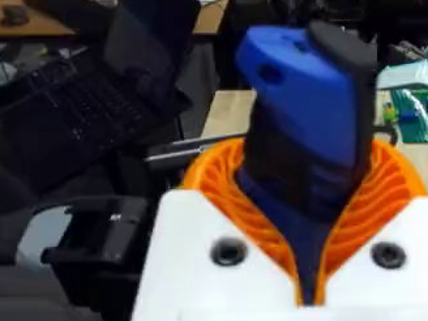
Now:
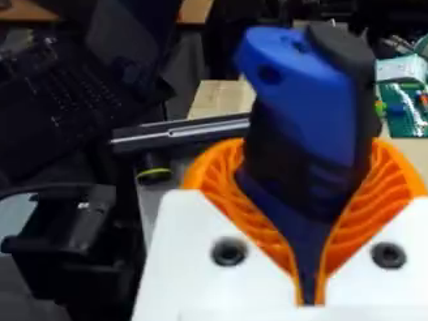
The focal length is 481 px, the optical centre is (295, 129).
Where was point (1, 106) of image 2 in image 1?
[24, 119]
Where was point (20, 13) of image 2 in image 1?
[36, 28]
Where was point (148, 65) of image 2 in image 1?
[161, 76]
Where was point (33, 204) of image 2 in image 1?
[68, 216]
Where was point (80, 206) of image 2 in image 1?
[112, 218]
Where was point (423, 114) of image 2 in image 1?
out of view
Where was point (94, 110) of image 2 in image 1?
[114, 121]
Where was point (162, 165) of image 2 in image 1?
hidden
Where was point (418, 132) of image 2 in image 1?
out of view
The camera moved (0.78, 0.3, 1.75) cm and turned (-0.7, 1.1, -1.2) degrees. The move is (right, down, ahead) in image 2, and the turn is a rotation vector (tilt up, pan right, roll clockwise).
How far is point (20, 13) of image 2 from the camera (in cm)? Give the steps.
Match in image 1: (36, 28)
Lens distortion: small
Corrected for the turn = (36, 28) rotated by (0.7, -1.1, 1.2) degrees = (26, 15)
Parallax in x = 26 - 20 = 6 px, too small to triangulate
Depth by eye ≈ 139.4 cm
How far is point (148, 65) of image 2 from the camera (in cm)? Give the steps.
Match in image 1: (161, 76)
Lens distortion: small
Corrected for the turn = (161, 76) rotated by (0.7, -1.1, 1.2) degrees = (152, 67)
Parallax in x = 152 - 148 = 4 px, too small to triangulate
Depth by eye ≈ 81.6 cm
